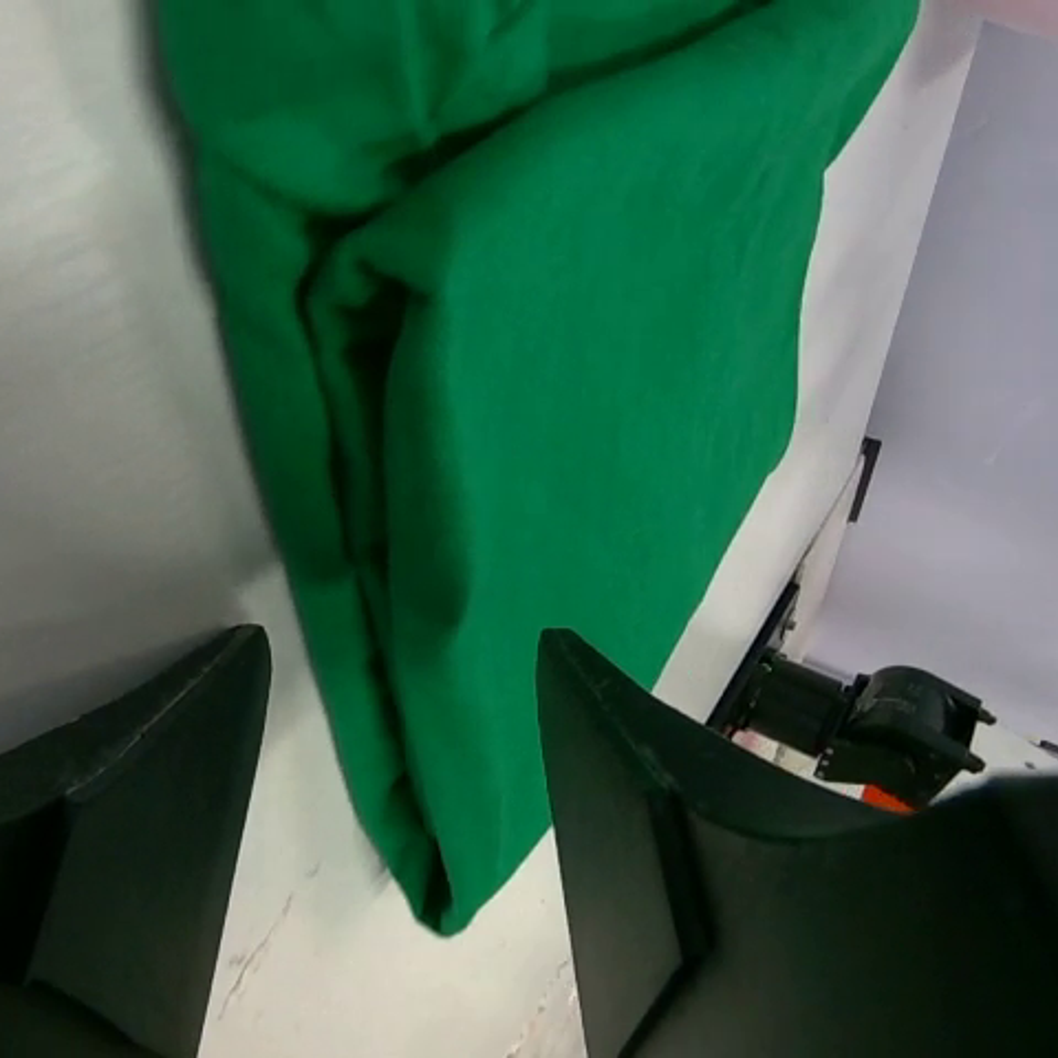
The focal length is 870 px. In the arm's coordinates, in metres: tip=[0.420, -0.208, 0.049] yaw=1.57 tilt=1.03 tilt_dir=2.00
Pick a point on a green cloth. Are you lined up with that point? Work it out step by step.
Green cloth: pixel (444, 408)
Where the gripper would land if lowered straight down: (349, 620)
Offset right in the picture: about -0.001 m
Offset up in the picture: about 0.045 m
Picture right, in the arm's axes = (cos(yaw), sin(yaw)) = (cos(1.57), sin(1.57)) = (0.001, 1.000)
Picture up, in the arm's axes = (-sin(yaw), cos(yaw)) = (-1.000, 0.001)
Move = offset right * picture right + offset up * picture up = -0.001 * (0.001, 1.000) + 0.045 * (-1.000, 0.001) = (-0.045, -0.001) m
Target = tip + move = (0.420, -0.208) + (-0.045, -0.001) = (0.375, -0.209) m
Distance to move = sqrt((-0.045)^2 + (-0.001)^2) = 0.045 m
Lined up (within 0.02 m)? 0.045 >= 0.02, so no
